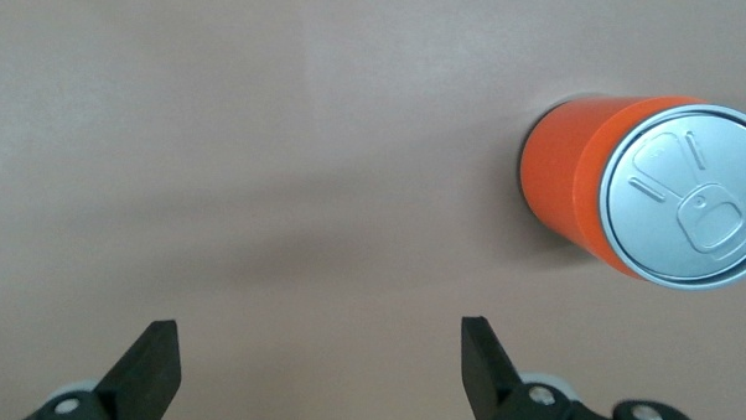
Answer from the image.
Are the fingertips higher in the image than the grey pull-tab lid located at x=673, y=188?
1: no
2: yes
1

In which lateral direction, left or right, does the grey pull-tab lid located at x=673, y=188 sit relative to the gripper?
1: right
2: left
1

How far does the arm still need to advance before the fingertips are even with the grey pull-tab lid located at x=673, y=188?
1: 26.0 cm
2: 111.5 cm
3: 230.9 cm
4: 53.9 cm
1

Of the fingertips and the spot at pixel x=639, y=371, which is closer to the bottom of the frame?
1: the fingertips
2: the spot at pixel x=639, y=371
2

